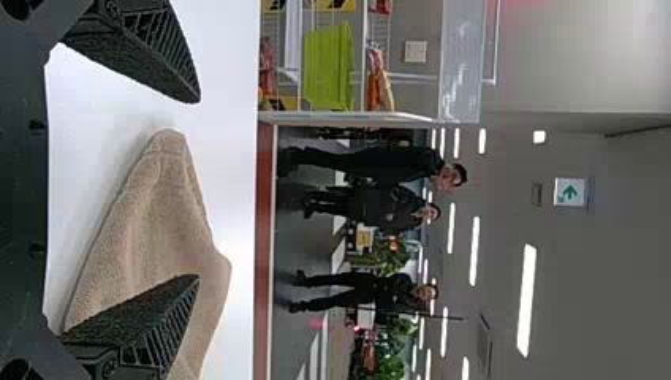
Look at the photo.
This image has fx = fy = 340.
camera proximity pixel (203,192) vs pixel (499,84)	pixel (203,192)
range delta pixel (496,269) minus pixel (407,18)	2.9 metres
pixel (374,97) distance from lens	1.5 metres
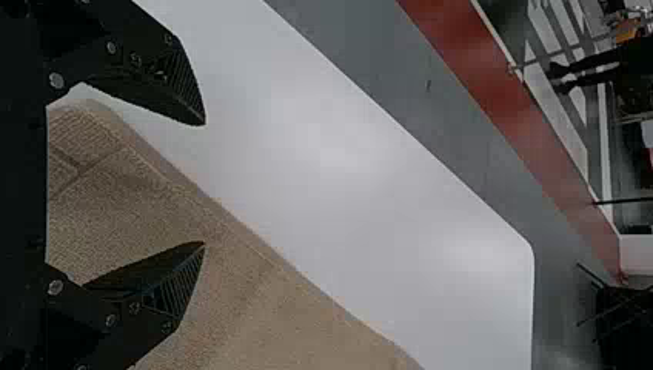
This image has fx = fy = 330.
camera proximity pixel (302,349) vs pixel (365,82)	pixel (302,349)
range delta pixel (541,227) minus pixel (331,105)	2.7 metres
pixel (598,330) distance from lens	3.6 metres
